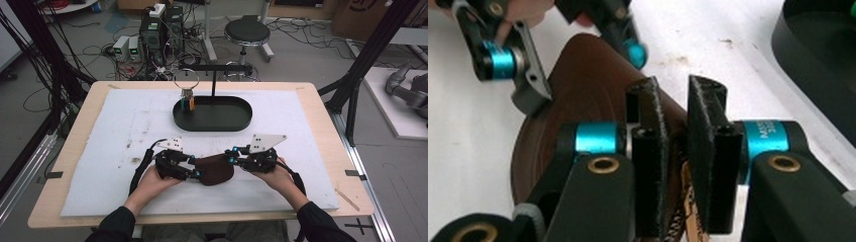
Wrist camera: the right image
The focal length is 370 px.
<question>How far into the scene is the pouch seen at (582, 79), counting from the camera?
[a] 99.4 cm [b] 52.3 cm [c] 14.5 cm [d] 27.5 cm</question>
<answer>[c]</answer>
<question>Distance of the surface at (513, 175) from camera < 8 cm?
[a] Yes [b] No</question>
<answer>[b]</answer>
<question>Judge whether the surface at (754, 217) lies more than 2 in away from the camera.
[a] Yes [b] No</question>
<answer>[a]</answer>
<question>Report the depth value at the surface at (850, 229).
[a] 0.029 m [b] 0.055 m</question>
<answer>[b]</answer>
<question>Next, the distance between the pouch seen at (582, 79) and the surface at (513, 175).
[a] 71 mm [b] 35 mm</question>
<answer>[a]</answer>
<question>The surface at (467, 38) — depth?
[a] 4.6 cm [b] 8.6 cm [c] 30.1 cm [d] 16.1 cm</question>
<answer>[d]</answer>
